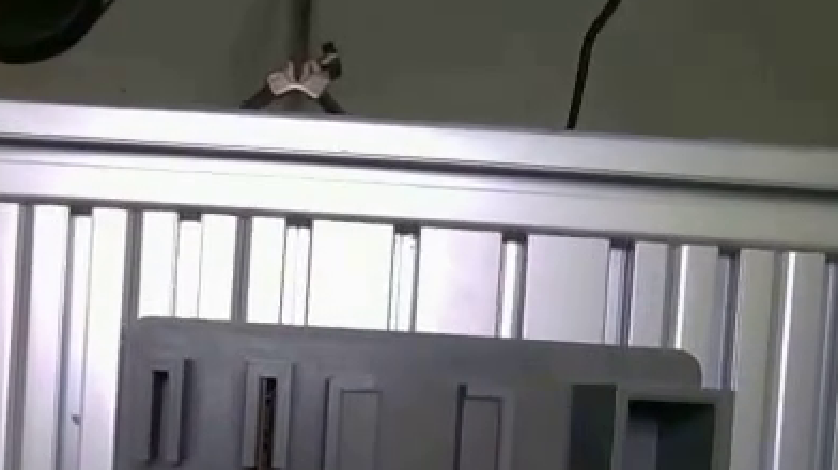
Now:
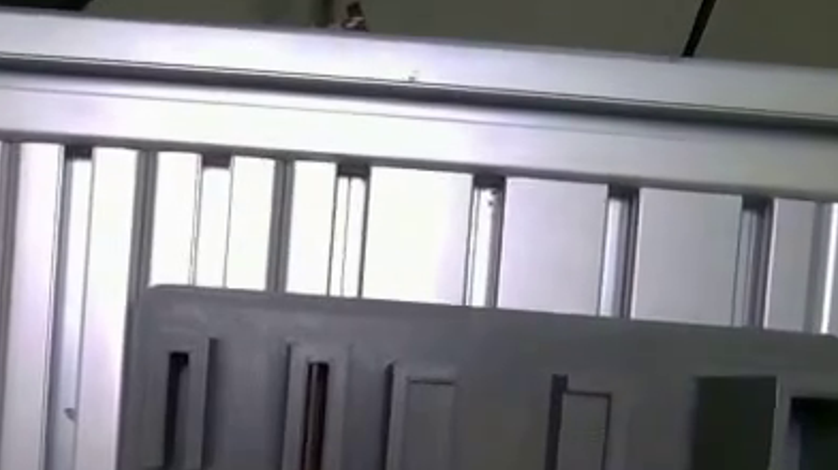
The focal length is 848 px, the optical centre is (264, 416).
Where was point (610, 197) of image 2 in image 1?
[504, 241]
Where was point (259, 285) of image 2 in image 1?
[225, 315]
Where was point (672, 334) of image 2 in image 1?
[552, 350]
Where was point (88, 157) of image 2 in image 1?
[88, 215]
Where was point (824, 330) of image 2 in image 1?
[677, 345]
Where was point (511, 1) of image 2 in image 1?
[482, 28]
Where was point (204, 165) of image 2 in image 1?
[180, 220]
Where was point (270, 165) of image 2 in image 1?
[233, 220]
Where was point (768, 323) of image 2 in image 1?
[632, 340]
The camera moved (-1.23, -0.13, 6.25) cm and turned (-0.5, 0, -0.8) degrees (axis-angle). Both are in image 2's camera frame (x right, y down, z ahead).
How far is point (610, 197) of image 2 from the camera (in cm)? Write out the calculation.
In image 1: (504, 241)
Lens distortion: small
Corrected for the turn = (504, 241) rotated by (0.5, 0, 0.8) degrees = (507, 237)
Shift in x = 507 - 610 = -103 px
Pixels from centre = 507 - 264 = 243 px
Depth = (focal length * move right - pixels from centre * move ahead) / shift = (848 * (-1.23) - 243 * 6.25) / (-103) = (-1043.04 - 1518.75) / (-103) = -2561.79 / (-103) = 24.9 cm
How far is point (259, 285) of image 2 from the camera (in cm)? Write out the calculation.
In image 1: (225, 315)
Lens distortion: small
Corrected for the turn = (225, 315) rotated by (0.5, 0, 0.8) degrees = (226, 307)
Shift in x = 226 - 259 = -33 px
Pixels from centre = 226 - 264 = -38 px
Depth = (focal length * move right - pixels from centre * move ahead) / shift = (848 * (-1.23) - (-38) * 6.25) / (-33) = (-1043.04 - (-237.5)) / (-33) = -805.54 / (-33) = 24.4 cm
